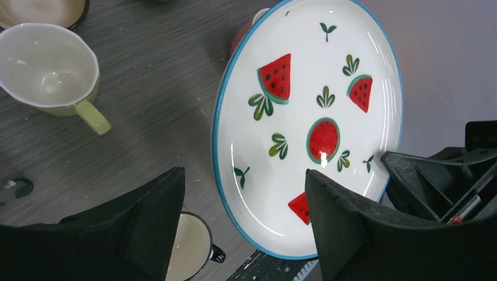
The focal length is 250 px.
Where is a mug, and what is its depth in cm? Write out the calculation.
Pixel: (48, 60)
Endpoints: (43, 110), (74, 33)
Size in the image = sqrt((74 - 43)^2 + (110 - 33)^2) = 83 px
True size ≈ 8.2 cm
Distance from the camera = focal length * true size / size in the image = 250 * 8.2 / 83 = 24.7 cm
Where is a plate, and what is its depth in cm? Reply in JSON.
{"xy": [309, 105], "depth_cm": 19.7}
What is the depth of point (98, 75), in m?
0.262
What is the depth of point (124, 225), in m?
0.077
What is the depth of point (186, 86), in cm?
41.8
